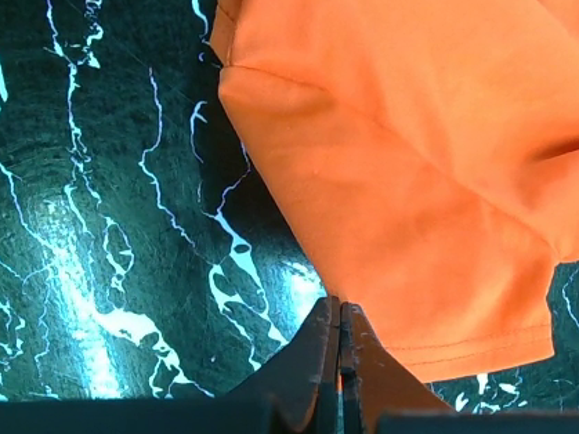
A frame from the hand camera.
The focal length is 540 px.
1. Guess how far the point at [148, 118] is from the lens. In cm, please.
about 25.1 cm
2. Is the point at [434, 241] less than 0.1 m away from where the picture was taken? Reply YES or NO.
NO
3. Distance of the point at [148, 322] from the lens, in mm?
about 262 mm
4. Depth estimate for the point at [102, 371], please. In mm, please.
about 261 mm
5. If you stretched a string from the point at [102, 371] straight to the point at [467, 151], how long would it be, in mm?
about 203 mm
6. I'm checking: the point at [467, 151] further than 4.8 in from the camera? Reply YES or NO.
YES
